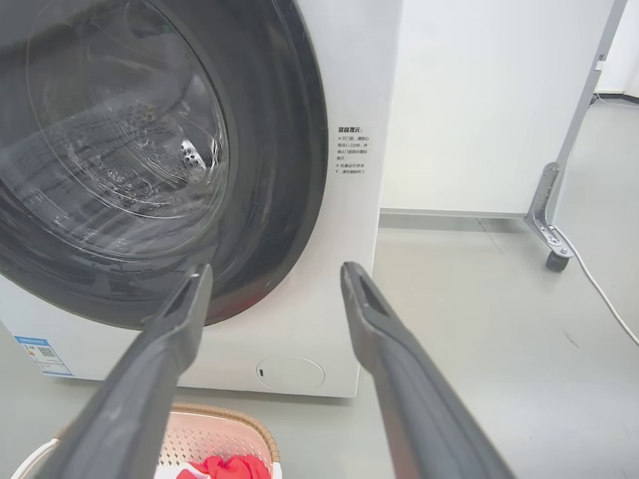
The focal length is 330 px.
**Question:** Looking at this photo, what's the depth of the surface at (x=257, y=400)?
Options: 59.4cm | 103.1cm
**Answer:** 59.4cm

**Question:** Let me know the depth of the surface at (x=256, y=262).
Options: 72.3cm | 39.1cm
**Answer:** 39.1cm

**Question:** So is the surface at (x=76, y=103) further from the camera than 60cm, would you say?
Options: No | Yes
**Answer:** No

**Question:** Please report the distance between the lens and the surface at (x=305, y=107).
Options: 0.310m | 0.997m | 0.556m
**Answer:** 0.310m

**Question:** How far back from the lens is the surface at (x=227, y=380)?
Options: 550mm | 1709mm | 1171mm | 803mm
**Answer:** 550mm

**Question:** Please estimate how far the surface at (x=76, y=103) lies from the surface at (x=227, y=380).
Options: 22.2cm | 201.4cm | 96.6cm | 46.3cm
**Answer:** 46.3cm

